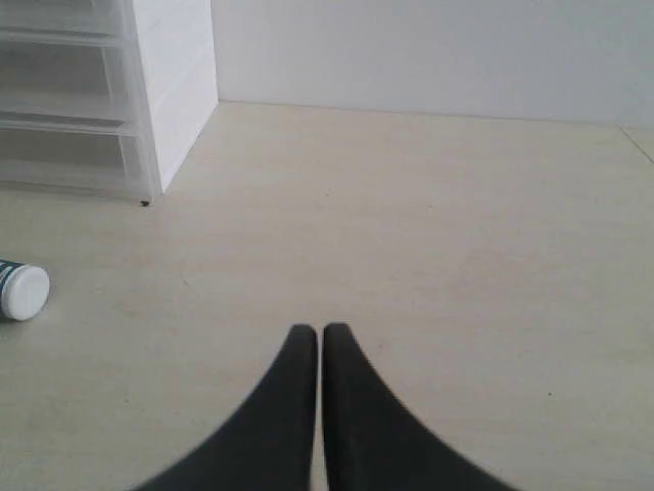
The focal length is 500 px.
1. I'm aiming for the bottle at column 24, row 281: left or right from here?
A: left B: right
A
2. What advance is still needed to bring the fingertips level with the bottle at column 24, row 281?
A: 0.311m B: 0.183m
B
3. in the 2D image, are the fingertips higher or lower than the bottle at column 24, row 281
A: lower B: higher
A
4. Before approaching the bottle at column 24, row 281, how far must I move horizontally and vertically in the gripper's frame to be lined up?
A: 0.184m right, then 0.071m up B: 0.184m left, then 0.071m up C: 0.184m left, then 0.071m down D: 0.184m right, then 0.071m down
C
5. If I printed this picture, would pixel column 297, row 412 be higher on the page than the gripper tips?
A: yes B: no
B
